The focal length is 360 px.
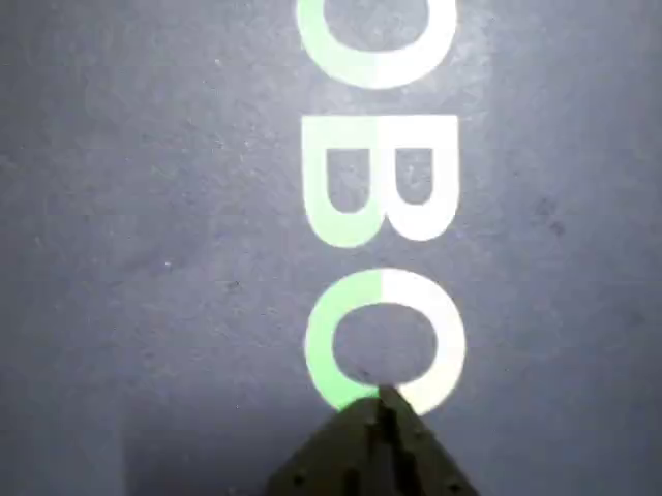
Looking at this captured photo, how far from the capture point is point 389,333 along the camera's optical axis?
8.9 centimetres

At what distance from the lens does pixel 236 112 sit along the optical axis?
0.290ft

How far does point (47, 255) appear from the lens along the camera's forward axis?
8.9 cm

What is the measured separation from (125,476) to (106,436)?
0.037 ft

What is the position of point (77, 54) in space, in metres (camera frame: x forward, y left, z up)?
(0.088, 0.063, 0.049)

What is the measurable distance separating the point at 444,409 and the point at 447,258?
37 mm

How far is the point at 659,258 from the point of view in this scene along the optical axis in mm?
89

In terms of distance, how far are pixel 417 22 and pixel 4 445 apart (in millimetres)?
149

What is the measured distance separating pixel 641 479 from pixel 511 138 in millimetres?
95

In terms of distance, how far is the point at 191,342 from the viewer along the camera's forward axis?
0.089m

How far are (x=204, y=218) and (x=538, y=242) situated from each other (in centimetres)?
8.3

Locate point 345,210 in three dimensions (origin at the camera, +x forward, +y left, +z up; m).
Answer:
(0.089, -0.004, 0.011)

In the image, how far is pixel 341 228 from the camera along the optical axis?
0.291 ft

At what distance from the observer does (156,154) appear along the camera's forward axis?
0.291 feet

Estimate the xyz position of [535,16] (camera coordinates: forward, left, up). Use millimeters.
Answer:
(89, -52, 59)

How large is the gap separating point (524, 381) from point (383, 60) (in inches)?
3.41

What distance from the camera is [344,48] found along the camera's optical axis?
0.088 metres

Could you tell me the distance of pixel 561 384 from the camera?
8.9cm
